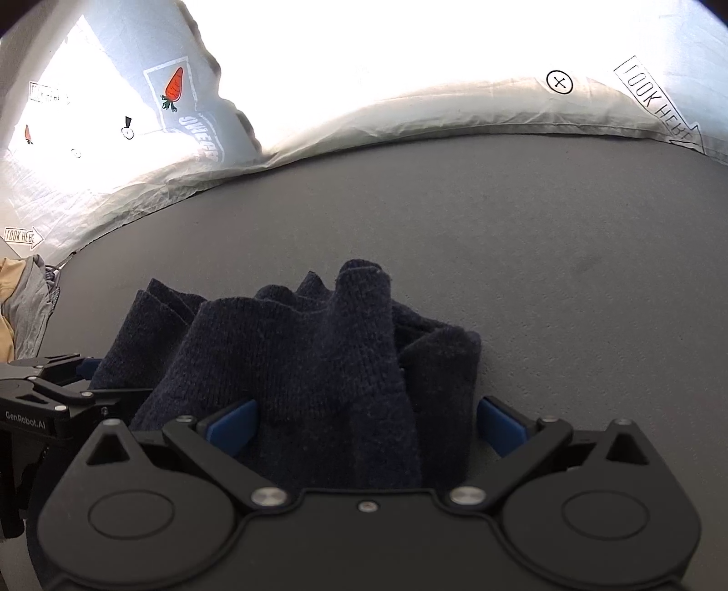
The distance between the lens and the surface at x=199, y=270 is 11.9 inches.
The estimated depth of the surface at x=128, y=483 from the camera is 1.9 inches.
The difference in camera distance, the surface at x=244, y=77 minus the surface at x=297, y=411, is 7.0 inches.
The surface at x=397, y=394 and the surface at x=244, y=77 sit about 14.7 inches from each other.
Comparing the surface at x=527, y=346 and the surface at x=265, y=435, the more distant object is the surface at x=527, y=346.
